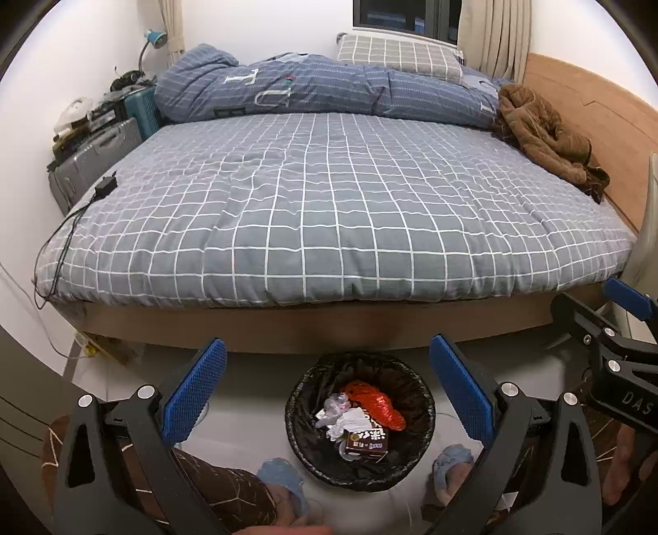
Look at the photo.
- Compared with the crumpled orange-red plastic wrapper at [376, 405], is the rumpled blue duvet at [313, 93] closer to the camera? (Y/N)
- N
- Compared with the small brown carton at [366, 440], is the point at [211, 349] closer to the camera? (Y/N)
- Y
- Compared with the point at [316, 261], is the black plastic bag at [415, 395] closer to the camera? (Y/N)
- N
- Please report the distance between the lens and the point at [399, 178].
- That's 45.7 centimetres.
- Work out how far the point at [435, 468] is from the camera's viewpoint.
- The depth is 47.4 centimetres.
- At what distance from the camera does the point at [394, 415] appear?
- 49.2 centimetres from the camera.
